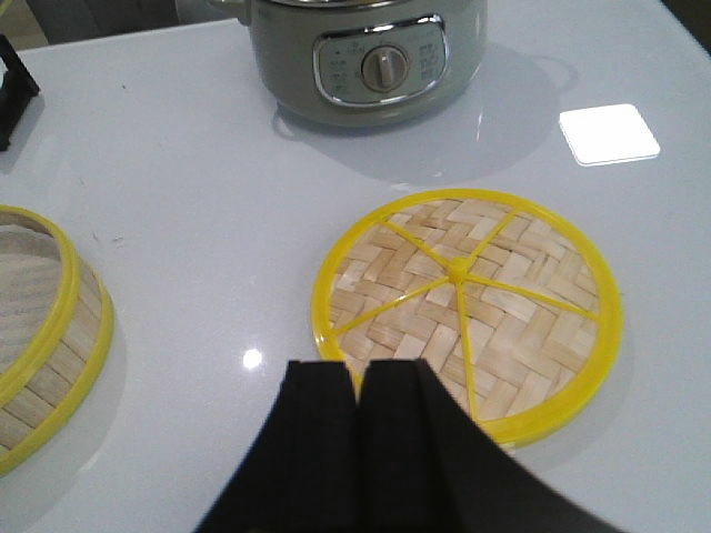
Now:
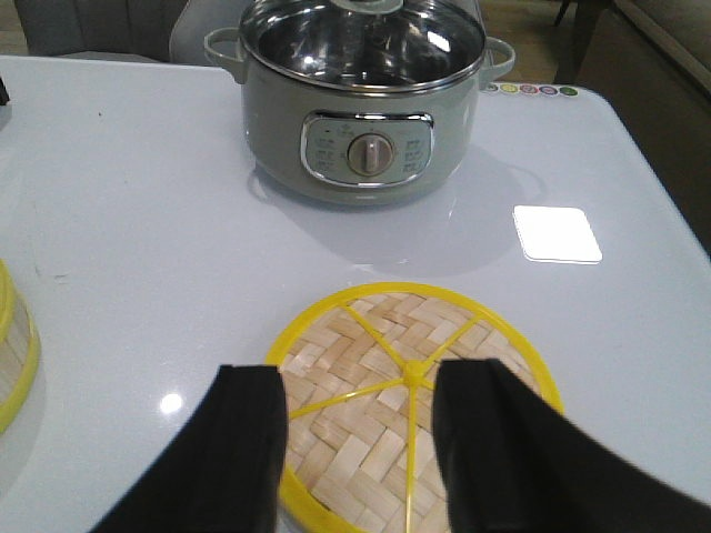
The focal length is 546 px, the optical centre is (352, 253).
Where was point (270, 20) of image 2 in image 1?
out of view
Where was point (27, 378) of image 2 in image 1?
[106, 331]
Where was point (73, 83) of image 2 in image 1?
[93, 63]
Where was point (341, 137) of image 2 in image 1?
[352, 55]
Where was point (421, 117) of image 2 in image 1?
[430, 18]
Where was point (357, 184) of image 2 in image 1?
[377, 102]
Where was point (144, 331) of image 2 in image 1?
[202, 276]
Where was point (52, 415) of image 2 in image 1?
[135, 360]
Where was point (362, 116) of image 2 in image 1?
[370, 29]
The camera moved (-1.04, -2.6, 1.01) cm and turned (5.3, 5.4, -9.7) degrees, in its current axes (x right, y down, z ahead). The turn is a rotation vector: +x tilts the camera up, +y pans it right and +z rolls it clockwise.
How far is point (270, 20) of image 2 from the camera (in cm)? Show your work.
In image 1: out of view, so can't triangulate
Depth ≈ 53.8 cm
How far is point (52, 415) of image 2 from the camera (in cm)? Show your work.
In image 1: (135, 360)
Lens distortion: small
With the camera's turn undone = (135, 360) rotated by (-5.3, -5.4, 9.7) degrees = (47, 374)
Parallax in y = 374 − 415 = -41 px
Pixels from centre = 374 − 253 = 121 px
Depth = (focal length × move down − pixels from centre × move ahead) / parallax = (546 × (-2.6) − 121 × 1.01) / (-41) = (-1419.6 − 122.21) / (-41) = -1541.81 / (-41) = 37.6 cm
